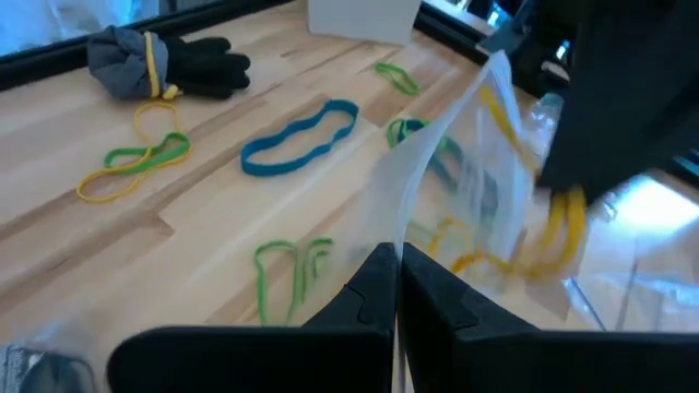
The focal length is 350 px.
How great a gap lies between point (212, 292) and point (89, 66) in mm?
269

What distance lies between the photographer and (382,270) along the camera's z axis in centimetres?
8.3

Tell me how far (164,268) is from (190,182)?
8.5cm

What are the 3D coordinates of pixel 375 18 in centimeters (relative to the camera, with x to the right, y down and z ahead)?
(3.3, -26.9, 52.2)

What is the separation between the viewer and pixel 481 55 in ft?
1.88

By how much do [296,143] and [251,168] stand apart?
6.5 cm

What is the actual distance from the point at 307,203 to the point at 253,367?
0.30 metres

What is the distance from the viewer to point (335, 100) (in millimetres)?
420

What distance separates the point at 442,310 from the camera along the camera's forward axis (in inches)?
2.53

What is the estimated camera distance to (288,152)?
1.212 feet

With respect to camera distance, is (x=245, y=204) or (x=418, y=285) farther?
(x=245, y=204)

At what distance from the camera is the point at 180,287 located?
10.25 inches

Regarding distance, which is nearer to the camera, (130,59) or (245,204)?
(245,204)

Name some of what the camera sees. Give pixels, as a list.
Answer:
- blue band [299, 137]
- yellow band [131, 164]

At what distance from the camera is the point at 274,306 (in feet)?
0.88

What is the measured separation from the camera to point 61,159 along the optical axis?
30.2cm

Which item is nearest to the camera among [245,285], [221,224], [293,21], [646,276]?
[245,285]

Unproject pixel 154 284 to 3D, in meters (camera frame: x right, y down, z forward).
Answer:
(-0.146, 0.062, 0.258)
